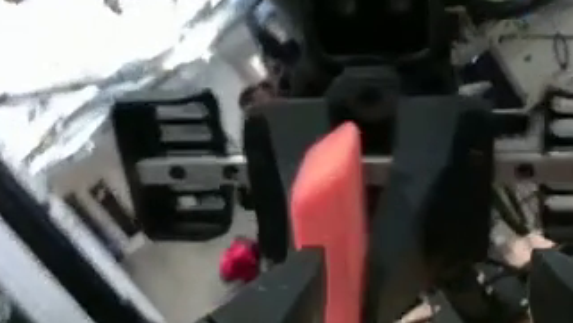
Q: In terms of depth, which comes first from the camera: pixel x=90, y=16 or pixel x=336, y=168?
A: pixel x=336, y=168
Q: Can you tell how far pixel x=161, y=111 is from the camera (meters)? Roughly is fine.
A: 0.2
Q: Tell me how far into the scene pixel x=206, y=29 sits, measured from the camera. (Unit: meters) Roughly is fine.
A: 4.7
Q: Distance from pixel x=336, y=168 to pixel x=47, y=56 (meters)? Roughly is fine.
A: 4.7
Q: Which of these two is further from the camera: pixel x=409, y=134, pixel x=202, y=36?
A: pixel x=202, y=36
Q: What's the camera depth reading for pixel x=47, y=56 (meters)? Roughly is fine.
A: 4.4
